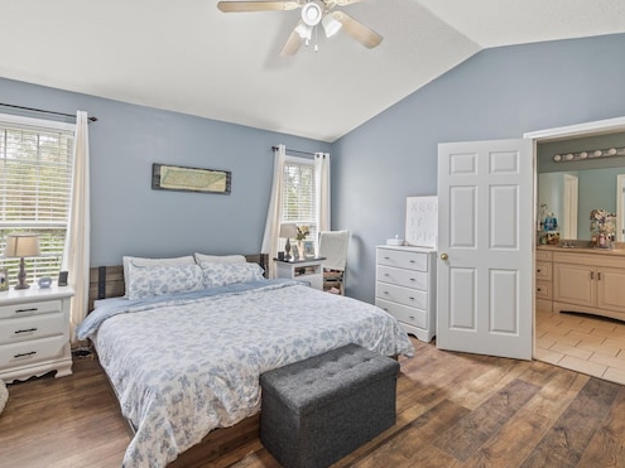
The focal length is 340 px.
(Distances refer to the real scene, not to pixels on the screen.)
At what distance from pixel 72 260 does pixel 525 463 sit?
12.4 feet

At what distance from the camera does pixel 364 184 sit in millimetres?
4866

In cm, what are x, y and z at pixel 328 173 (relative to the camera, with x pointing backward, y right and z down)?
(-521, 25, -94)

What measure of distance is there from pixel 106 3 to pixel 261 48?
1.20 m

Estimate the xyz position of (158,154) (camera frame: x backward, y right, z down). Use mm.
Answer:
(-3687, -1703, -881)

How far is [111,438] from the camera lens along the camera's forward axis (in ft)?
6.70

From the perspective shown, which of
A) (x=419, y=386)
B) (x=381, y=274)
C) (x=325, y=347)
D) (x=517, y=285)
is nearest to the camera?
(x=325, y=347)

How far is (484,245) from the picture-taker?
3.39m

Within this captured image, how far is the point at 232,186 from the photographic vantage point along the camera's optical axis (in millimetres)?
4249

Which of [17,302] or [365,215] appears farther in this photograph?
[365,215]

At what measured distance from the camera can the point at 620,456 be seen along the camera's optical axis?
1962 millimetres

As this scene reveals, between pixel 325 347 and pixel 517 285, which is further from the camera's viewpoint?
pixel 517 285

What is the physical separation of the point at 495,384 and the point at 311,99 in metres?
3.41

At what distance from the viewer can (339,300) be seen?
10.2 feet

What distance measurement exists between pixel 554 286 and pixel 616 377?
2177mm

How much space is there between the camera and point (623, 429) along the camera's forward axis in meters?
2.21

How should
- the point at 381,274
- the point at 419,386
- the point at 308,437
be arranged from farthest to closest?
the point at 381,274, the point at 419,386, the point at 308,437

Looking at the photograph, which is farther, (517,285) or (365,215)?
(365,215)

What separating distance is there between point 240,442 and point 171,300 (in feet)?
4.53

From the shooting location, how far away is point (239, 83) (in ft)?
11.4

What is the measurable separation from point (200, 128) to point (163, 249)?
1481 millimetres

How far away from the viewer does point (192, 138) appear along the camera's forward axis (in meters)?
3.92

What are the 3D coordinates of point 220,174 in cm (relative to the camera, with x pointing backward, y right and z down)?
(-411, -113, -73)
